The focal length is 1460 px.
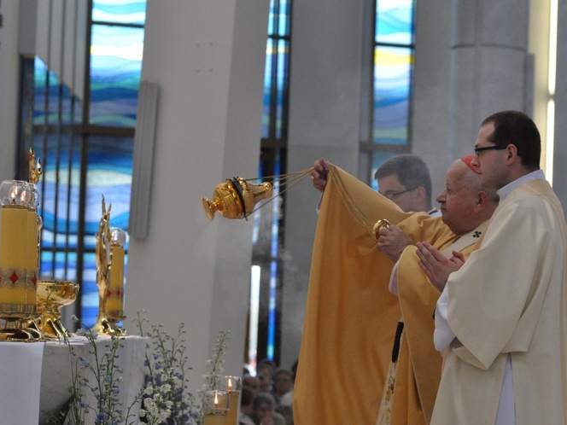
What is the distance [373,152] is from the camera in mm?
12649

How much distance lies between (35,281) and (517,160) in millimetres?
1680

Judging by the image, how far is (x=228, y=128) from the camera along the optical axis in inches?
393

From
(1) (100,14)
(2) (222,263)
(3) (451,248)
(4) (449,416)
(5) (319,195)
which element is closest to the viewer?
(4) (449,416)

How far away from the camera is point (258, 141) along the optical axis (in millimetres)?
10232

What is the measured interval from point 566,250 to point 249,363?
1146cm

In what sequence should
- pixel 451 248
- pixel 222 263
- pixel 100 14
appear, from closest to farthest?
pixel 451 248 < pixel 222 263 < pixel 100 14

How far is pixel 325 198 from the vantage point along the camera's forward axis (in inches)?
238

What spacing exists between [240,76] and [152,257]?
1.45 meters

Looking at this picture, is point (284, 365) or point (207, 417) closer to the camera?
point (207, 417)

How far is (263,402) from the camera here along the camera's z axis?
32.2 feet

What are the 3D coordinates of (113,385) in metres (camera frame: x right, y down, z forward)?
(-0.46, 0.47, 3.99)

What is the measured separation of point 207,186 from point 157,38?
1.20 metres

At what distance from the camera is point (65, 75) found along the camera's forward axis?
17.0 meters

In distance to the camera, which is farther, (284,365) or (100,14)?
(100,14)

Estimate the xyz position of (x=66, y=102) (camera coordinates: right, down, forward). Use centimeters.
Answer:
(-256, -129, 1722)

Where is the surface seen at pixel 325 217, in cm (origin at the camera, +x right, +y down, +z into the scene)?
(17, 2, 604)

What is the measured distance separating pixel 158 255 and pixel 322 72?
11.3 feet

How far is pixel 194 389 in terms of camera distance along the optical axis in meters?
9.88

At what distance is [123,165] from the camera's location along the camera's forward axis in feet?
60.5

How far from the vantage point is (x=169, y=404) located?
4.08 metres

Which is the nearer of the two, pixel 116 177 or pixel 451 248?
pixel 451 248

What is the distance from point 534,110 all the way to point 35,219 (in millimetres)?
7717
